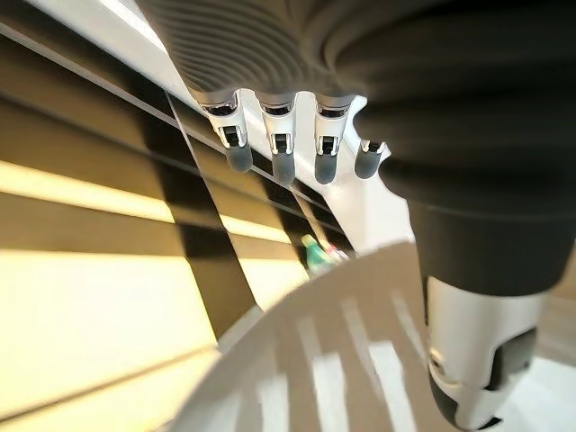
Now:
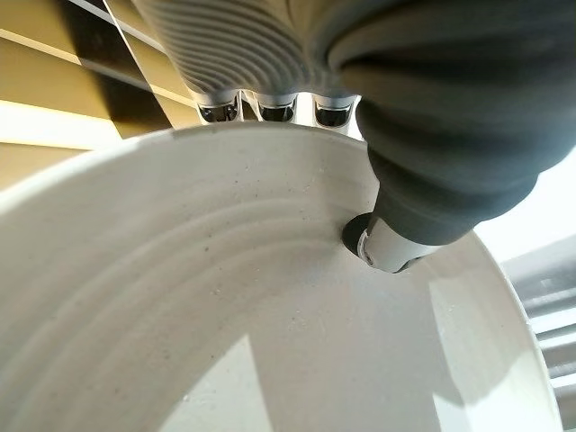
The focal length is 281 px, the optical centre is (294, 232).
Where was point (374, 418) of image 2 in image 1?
out of view
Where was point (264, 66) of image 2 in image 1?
on the gripper
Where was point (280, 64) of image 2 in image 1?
on the gripper
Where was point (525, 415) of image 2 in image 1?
out of view
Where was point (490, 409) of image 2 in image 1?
out of view
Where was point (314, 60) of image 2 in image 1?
on the gripper
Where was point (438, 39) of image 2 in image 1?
on the gripper
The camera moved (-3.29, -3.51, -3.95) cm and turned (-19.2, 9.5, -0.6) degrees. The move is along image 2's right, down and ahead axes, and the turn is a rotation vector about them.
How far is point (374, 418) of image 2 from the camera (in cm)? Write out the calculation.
Same point in image 1: out of view, so can't triangulate
Depth by eye: about 11.4 cm
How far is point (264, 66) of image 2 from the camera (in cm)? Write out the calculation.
Same point in image 1: it moves with the camera, so can't triangulate
Depth by eye: about 8.2 cm
